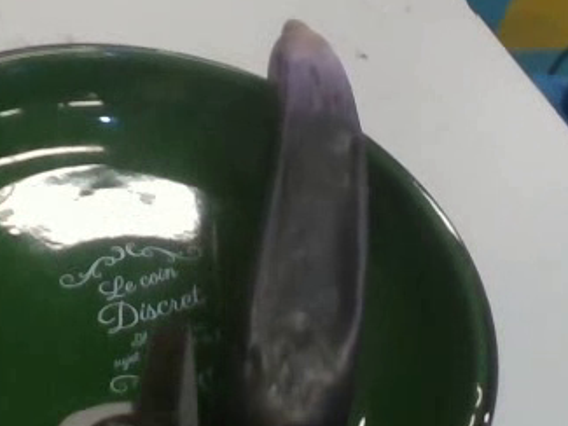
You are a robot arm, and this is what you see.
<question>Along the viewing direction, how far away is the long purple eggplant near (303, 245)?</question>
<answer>around 33.7 centimetres</answer>
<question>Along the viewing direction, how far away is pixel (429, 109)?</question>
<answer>around 49.6 centimetres</answer>
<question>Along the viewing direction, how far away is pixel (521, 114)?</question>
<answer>around 51.4 centimetres</answer>
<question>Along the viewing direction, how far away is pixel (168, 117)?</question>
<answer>around 41.2 centimetres</answer>
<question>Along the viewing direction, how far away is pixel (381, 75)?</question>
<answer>around 50.6 centimetres</answer>
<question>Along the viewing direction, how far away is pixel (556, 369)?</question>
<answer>around 39.7 centimetres</answer>
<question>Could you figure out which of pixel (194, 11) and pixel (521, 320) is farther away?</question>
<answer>pixel (194, 11)</answer>
